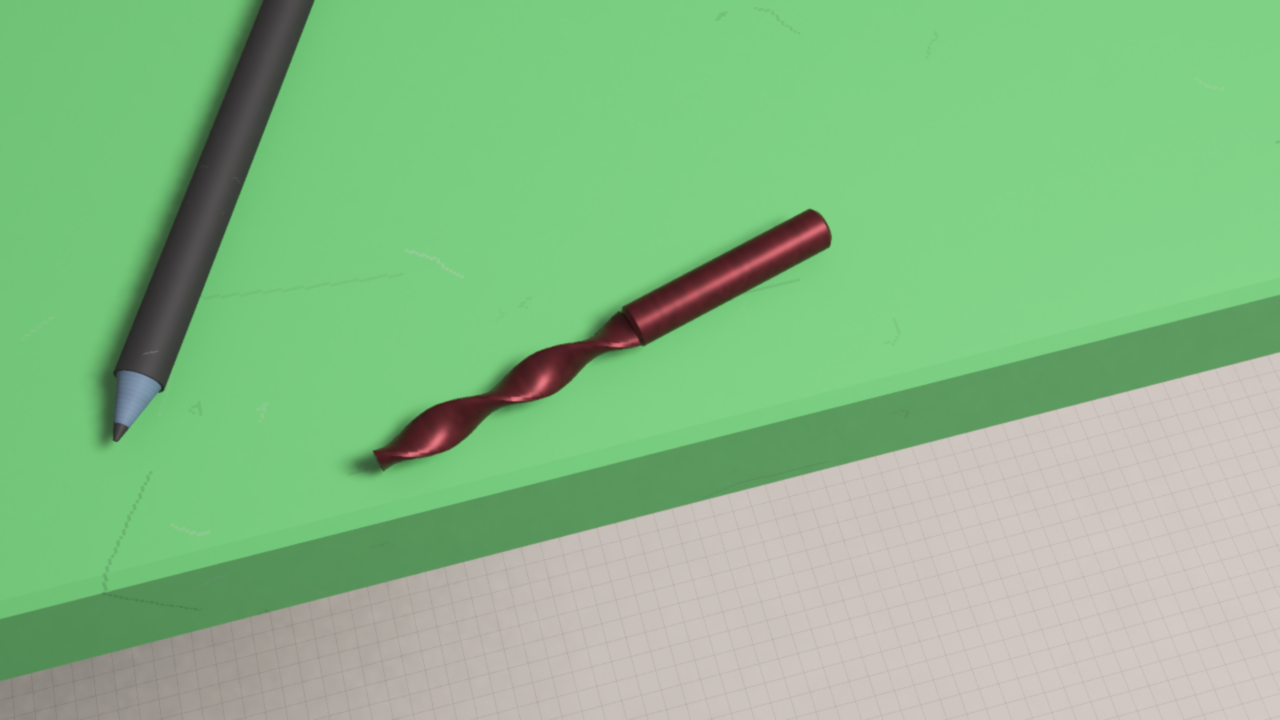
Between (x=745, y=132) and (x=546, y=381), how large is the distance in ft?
0.186

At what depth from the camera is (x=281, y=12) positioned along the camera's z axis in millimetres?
267

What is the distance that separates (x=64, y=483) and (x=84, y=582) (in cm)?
1.6

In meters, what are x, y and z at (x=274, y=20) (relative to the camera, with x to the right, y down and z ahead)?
(-0.061, -0.057, 0.266)

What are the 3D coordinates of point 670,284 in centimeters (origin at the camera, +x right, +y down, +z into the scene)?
(0.5, -1.2, 24.4)

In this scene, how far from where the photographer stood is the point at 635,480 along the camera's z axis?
0.250 m

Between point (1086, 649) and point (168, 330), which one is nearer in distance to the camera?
point (168, 330)

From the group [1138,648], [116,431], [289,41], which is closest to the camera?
[116,431]

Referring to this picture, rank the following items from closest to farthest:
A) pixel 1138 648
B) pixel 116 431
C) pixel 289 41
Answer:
pixel 116 431 < pixel 289 41 < pixel 1138 648

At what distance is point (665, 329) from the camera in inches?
9.58

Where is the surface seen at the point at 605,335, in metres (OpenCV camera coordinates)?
(-0.005, -0.004, 0.242)

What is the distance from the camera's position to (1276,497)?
1069 millimetres

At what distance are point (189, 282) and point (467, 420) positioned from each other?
0.049 metres

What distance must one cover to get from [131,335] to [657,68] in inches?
3.79

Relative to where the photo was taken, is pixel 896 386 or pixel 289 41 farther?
pixel 289 41

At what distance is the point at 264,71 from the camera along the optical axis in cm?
26.2

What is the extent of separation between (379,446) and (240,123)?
0.059 meters

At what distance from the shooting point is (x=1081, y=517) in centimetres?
106.6

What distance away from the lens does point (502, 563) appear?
1061mm

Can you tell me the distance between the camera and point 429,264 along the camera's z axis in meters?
0.254

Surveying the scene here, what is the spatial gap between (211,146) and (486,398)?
0.064 metres

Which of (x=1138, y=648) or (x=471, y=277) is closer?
(x=471, y=277)

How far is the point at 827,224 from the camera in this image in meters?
0.249
